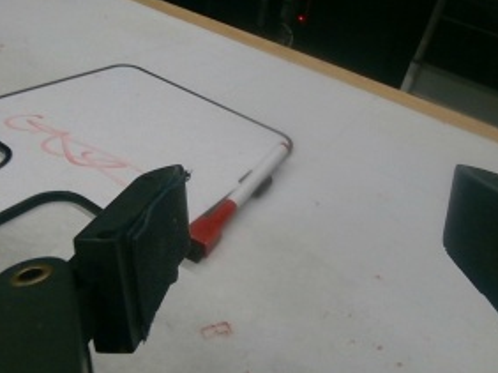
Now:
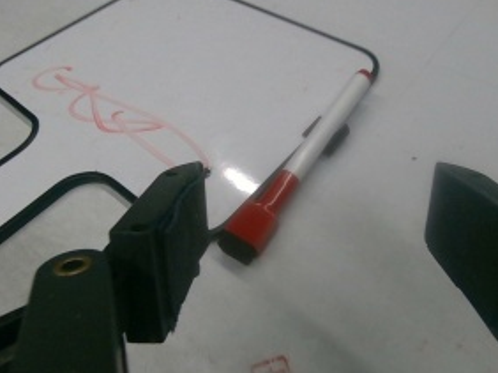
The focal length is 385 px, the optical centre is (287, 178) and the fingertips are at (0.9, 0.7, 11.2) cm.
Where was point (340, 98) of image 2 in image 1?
[266, 159]
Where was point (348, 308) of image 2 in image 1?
[274, 292]
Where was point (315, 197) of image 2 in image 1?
[247, 223]
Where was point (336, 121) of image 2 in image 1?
[264, 173]
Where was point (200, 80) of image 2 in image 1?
[157, 138]
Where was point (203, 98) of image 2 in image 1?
[161, 150]
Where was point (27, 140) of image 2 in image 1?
[0, 164]
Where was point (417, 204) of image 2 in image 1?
[321, 231]
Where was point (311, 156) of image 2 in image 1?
[245, 194]
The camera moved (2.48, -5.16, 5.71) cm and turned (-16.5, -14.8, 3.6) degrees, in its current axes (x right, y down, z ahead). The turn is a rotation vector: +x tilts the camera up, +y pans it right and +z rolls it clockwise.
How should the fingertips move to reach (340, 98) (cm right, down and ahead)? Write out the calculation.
Match in image 1: (266, 159)
Lens distortion: small
With the camera's turn undone = (266, 159) rotated by (16.5, 14.8, -3.6) degrees = (364, 39)
Shift in y = 39 - 98 = -59 px
Pixels from centre = 39 - 178 = -139 px
Depth = (focal length * move down - pixels from centre * move ahead) / shift = (385 * (-5.16) - (-139) * 5.71) / (-59) = (-1986.6 - (-793.69)) / (-59) = -1192.91 / (-59) = 20.2 cm
Right of the camera = (x - centre x) * depth / focal length = (340 - 287) * 20.2 / 385 = 2.8 cm
Down from the camera = (y - centre y) * depth / focal length = (98 - 178) * 20.2 / 385 = -4.2 cm
Offset = (right, down, depth) - fingertips = (2.8, -4.2, 20.2) - (0.9, 0.7, 11.2) = (1.9, -4.9, 9.0) cm
Between the fingers? no
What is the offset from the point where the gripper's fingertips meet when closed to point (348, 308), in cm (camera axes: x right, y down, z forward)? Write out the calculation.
Match in image 1: (274, 292)
Lens distortion: small
With the camera's turn undone = (274, 292) rotated by (16.5, 14.8, -3.6) degrees = (378, 176)
Shift in y = 176 - 308 = -132 px
Pixels from centre = 176 - 178 = -2 px
Depth = (focal length * move down - pixels from centre * move ahead) / shift = (385 * (-5.16) - (-2) * 5.71) / (-132) = (-1986.6 - (-11.42)) / (-132) = -1975.18 / (-132) = 15.0 cm
Right of the camera = (x - centre x) * depth / focal length = (348 - 287) * 15.0 / 385 = 2.4 cm
Down from the camera = (y - centre y) * depth / focal length = (308 - 178) * 15.0 / 385 = 5.1 cm
Offset = (right, down, depth) - fingertips = (2.4, 5.1, 15.0) - (0.9, 0.7, 11.2) = (1.5, 4.4, 3.8) cm
Between the fingers? no
